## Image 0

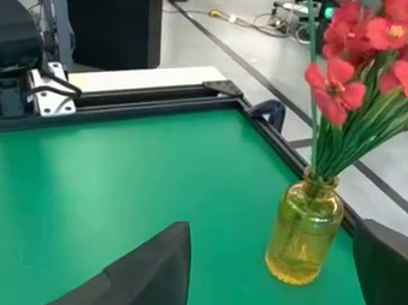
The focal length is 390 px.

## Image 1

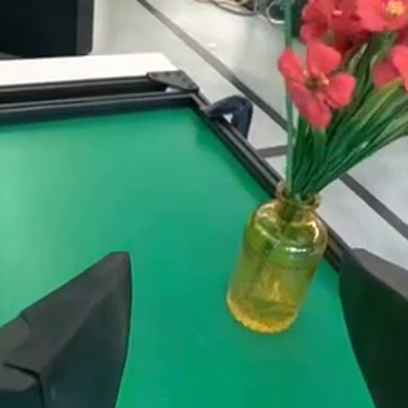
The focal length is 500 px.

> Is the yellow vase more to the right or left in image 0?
Right.
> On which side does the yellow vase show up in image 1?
Right.
